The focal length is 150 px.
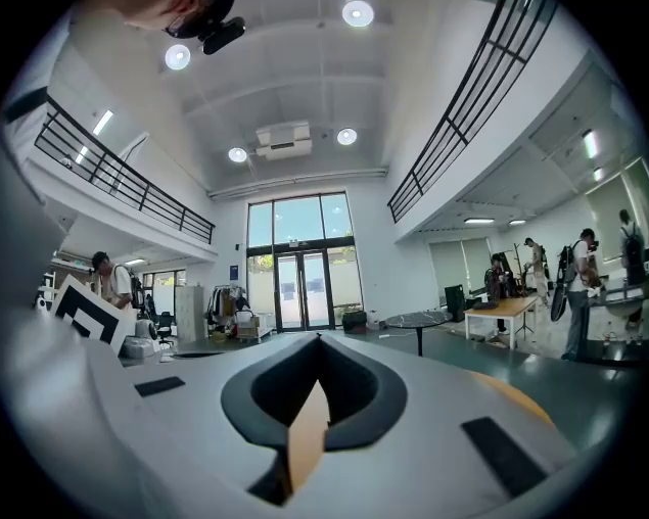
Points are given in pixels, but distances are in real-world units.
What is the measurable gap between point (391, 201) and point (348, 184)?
4.809 feet

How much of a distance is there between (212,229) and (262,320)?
3365mm

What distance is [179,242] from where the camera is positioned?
2.842 metres

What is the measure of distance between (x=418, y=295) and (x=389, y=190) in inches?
125.13

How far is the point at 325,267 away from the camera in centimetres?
431.6

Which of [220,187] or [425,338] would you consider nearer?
[425,338]

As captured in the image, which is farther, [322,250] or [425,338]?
[322,250]

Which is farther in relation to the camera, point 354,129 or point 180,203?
point 354,129

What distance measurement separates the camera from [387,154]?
3749 millimetres

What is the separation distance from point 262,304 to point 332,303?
78.99 inches

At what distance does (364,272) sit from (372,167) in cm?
334.9

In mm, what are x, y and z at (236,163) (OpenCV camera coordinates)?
(-2874, -3161, 4189)

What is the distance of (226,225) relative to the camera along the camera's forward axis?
438.7cm

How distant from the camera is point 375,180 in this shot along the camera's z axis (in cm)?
456.5

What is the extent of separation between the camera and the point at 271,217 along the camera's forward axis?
465.6 cm

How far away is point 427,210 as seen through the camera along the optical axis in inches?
100.70

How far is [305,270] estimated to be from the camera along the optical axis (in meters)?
4.326

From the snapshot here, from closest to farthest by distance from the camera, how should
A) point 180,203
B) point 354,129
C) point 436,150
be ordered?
point 436,150, point 180,203, point 354,129

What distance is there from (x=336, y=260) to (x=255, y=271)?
243.4 centimetres

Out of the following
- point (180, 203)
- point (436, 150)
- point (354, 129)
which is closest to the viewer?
point (436, 150)

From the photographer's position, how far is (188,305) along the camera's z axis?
344.0cm

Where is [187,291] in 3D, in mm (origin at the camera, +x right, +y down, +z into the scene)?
(-3959, 932, 3528)

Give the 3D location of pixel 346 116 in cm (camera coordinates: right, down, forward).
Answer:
(63.1, -386.3, 329.5)
